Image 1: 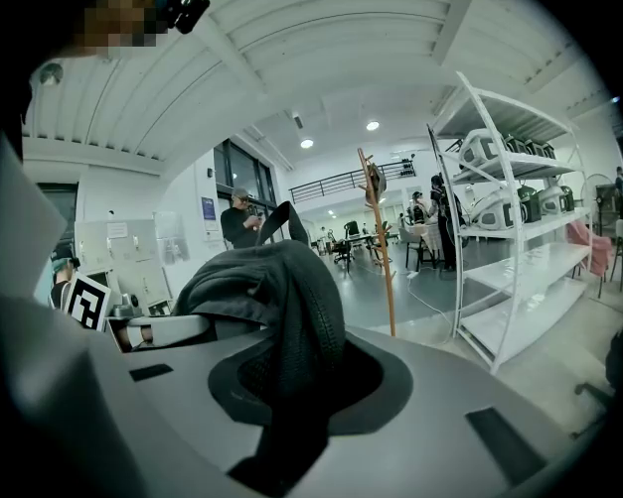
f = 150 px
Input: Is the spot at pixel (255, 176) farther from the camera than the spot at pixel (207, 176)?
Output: Yes.
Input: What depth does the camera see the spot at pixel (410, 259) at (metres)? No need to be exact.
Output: About 3.0 meters.
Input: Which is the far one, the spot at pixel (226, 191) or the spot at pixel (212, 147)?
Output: The spot at pixel (226, 191).
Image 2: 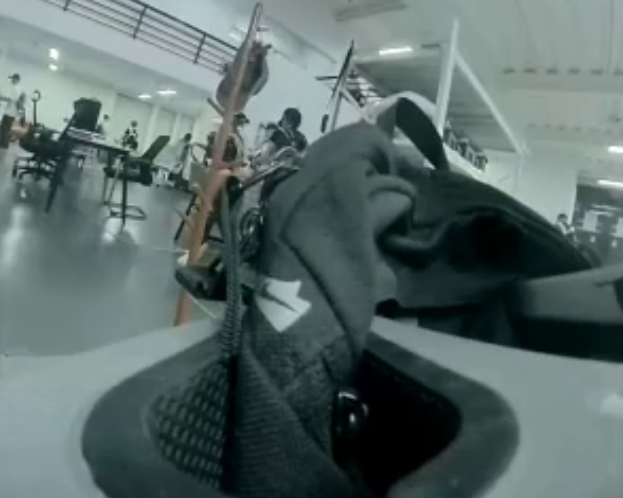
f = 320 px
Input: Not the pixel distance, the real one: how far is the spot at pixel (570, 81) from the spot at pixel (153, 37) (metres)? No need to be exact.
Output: About 7.2 meters.
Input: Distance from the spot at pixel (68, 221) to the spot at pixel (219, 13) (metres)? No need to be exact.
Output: About 6.1 meters.
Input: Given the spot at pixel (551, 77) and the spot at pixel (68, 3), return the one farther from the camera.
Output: The spot at pixel (68, 3).
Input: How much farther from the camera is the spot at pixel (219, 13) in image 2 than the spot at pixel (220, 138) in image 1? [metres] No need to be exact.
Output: 4.4 meters.
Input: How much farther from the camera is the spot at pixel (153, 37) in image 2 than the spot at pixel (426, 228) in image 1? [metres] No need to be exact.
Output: 3.1 meters.
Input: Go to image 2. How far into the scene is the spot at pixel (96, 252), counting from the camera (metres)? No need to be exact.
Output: About 2.2 meters.
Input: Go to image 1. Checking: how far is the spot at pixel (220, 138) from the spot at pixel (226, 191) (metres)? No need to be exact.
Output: About 2.3 meters.
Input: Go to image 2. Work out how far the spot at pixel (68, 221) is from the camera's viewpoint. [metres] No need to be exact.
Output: About 2.6 meters.
